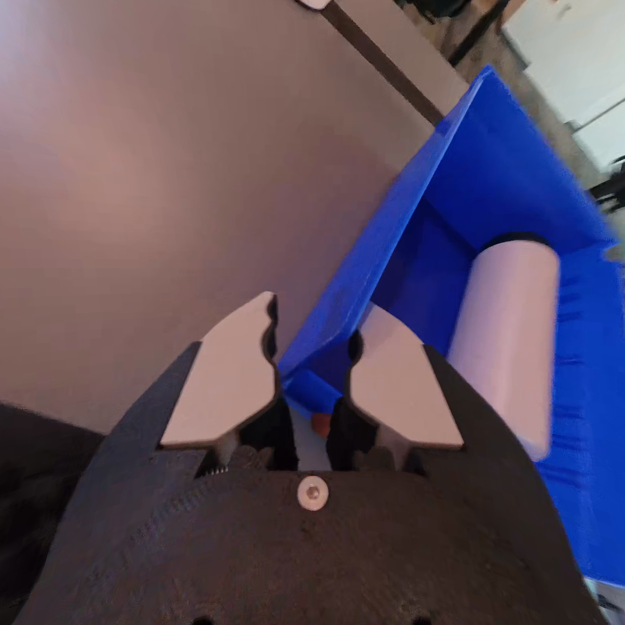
the pale cylindrical bottle seen at [507, 338] distance from lens ... 0.20 m.
the pale cylindrical bottle seen at [507, 338] to the point at [434, 409] straight line ... 0.18 m.
depth reading for the point at [38, 331] ... 0.12 m.
the point at [533, 405] observed depth ... 0.18 m.
range the point at [37, 586] to the point at [38, 331] ... 0.12 m.
sensor-to-point at [534, 394] distance ... 0.19 m.
